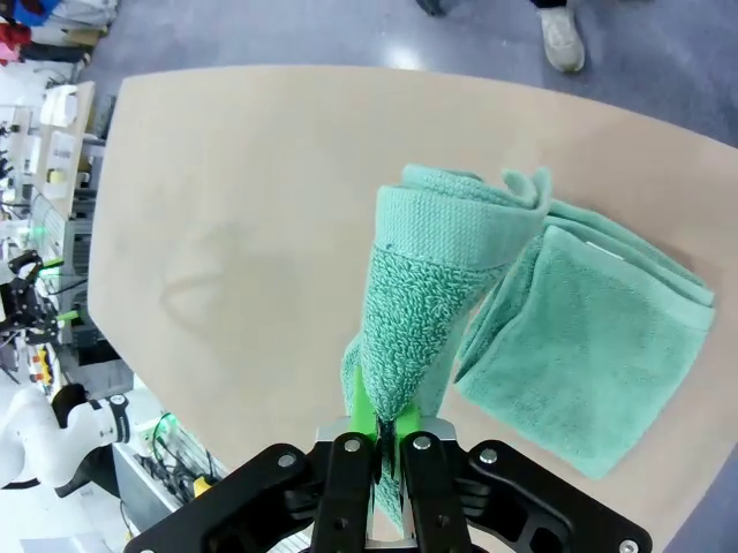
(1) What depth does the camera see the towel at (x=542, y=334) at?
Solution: Roughly 30.9 centimeters from the viewpoint.
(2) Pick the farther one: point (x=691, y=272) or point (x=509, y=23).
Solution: My answer is point (x=509, y=23).
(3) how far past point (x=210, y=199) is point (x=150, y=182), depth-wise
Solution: Close to 10.8 centimeters.
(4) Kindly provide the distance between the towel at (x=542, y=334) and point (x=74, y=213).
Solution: I'd say 191.9 centimeters.
